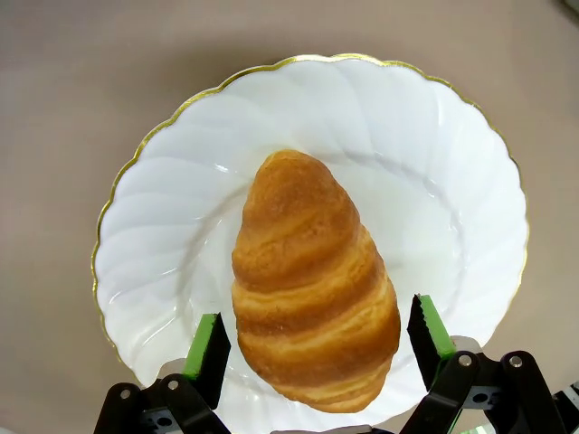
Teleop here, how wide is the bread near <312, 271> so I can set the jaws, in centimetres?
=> I'd say 6.2 centimetres.
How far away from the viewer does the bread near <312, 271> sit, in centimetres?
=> Its depth is about 10.9 centimetres.
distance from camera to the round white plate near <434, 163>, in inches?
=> I'd estimate 5.0 inches.
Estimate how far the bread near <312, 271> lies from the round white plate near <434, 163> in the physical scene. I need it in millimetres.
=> They're about 70 millimetres apart.
